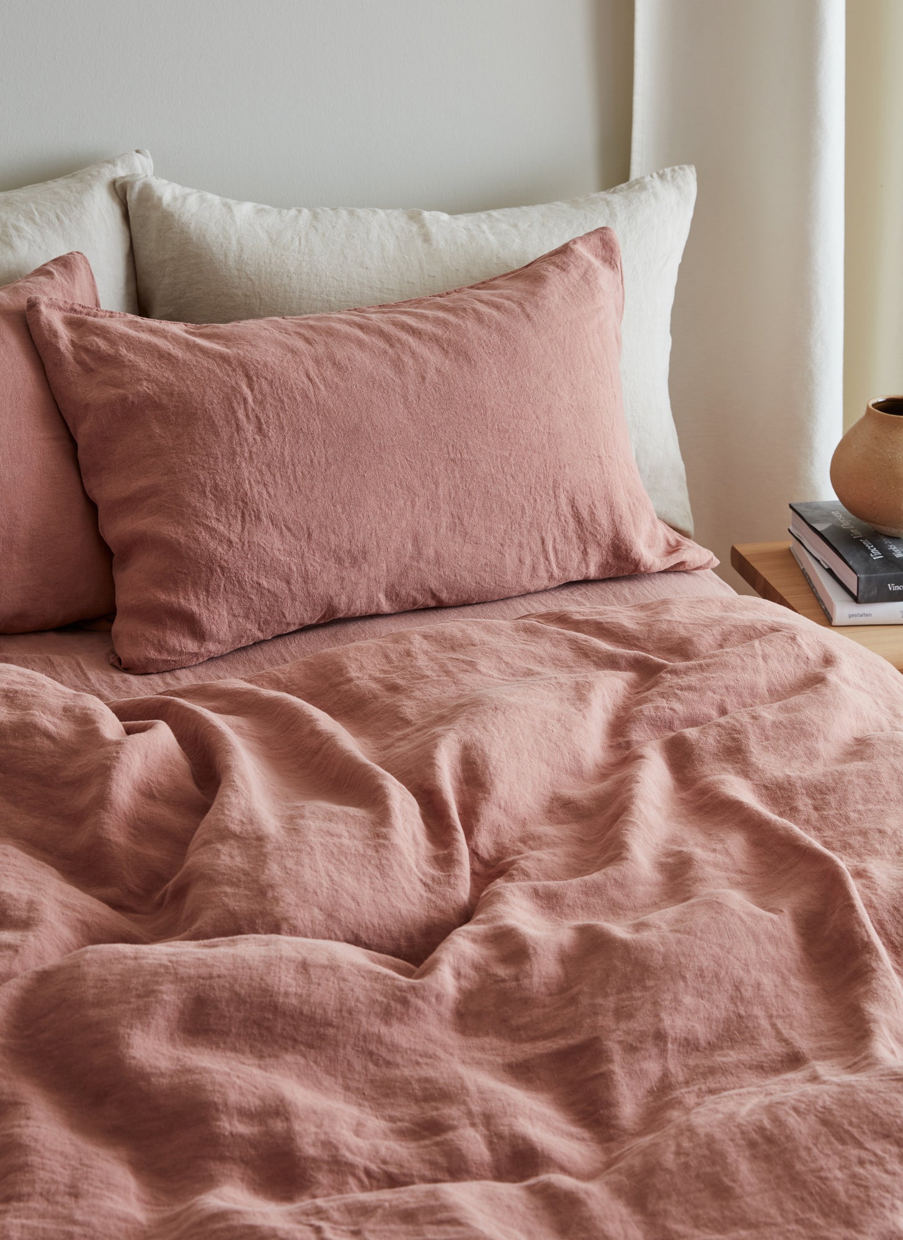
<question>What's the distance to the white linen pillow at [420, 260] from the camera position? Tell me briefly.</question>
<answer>Roughly 7.6 feet.</answer>
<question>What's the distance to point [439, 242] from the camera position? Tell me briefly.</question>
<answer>Roughly 7.6 feet.</answer>
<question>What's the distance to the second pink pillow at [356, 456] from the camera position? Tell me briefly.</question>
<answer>Roughly 6.4 feet.</answer>
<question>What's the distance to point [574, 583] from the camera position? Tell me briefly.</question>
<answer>Roughly 7.0 feet.</answer>
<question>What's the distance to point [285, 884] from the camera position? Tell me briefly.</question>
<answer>Roughly 4.8 feet.</answer>
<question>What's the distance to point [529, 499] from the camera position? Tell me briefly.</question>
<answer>Roughly 6.7 feet.</answer>
